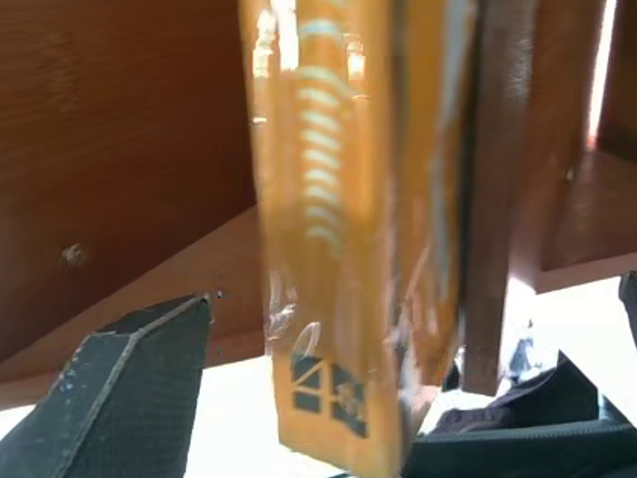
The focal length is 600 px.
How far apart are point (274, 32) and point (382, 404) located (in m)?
0.07

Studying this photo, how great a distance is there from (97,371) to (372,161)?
49mm

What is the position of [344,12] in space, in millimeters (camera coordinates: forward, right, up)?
(88, 4, 33)

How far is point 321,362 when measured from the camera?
4.28 inches

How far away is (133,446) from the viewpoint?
0.07m

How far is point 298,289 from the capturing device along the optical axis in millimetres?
106

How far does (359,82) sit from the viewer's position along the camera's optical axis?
0.297 ft

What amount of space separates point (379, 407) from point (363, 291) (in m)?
0.02

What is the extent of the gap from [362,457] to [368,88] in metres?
0.07

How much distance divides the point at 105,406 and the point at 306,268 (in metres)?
0.04

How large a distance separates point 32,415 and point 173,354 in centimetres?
2.2

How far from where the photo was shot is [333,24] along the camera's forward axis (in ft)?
0.29

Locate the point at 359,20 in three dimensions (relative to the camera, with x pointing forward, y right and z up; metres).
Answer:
(0.088, 0.006, 0.032)

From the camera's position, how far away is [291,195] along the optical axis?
3.97 inches

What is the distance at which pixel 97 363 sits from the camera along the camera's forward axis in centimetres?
7.3

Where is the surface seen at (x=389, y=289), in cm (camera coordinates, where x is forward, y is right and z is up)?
(10.0, 1.2, -0.9)

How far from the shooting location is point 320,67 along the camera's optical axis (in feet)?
0.30

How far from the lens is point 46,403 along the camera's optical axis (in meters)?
0.07
